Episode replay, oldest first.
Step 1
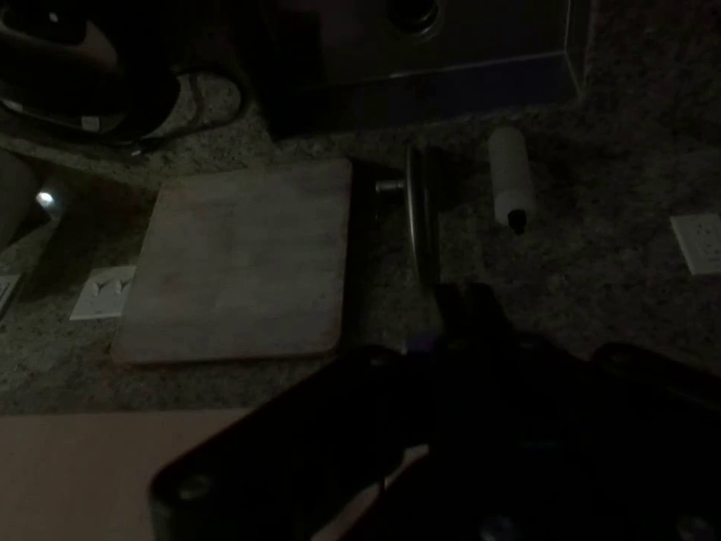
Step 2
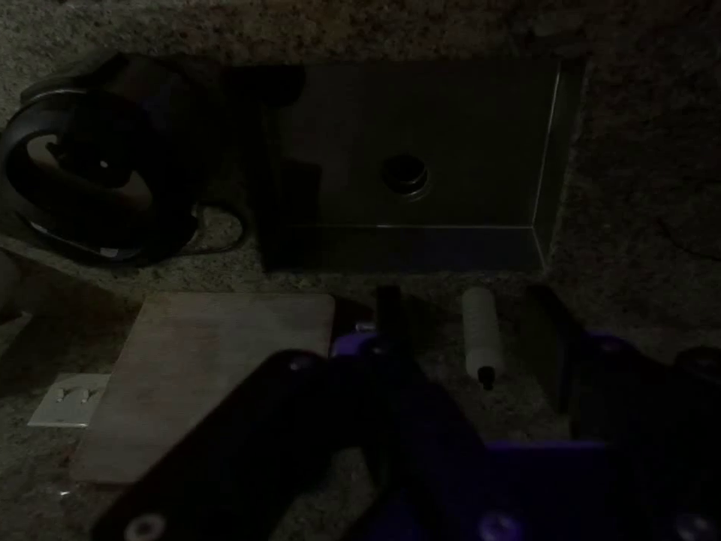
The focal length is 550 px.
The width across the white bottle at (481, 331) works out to 2.5 inches.
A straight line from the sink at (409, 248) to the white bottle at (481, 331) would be 9.2 inches long.
